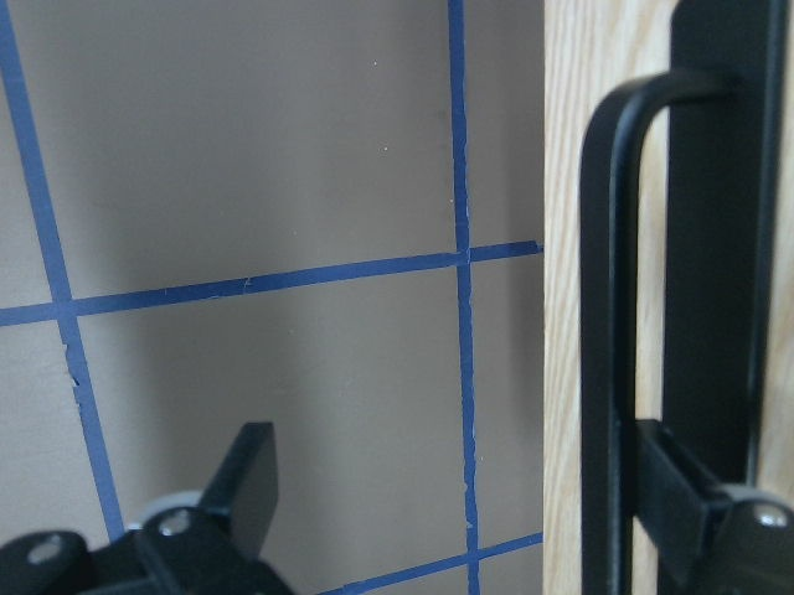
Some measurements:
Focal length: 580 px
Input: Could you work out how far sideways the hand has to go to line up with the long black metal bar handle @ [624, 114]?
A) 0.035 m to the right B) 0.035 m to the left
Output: A) 0.035 m to the right
